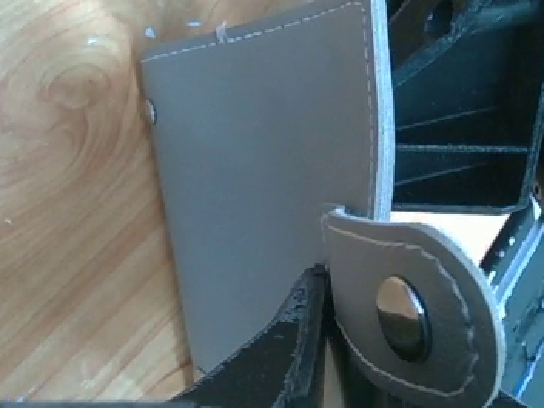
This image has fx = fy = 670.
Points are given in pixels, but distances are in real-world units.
distance from the spot at (352, 264) to the spot at (259, 245) is roughly fifty-three millimetres
From the viewpoint of this photo, the spot at (182, 351) is one hundred ninety-three millimetres away.
Of the spot at (430, 262) and the spot at (350, 45), the one nearer the lens is the spot at (430, 262).
From the lens, the spot at (352, 264) is about one hundred two millimetres away.
The spot at (353, 196) is at a depth of one hundred twenty-two millimetres.
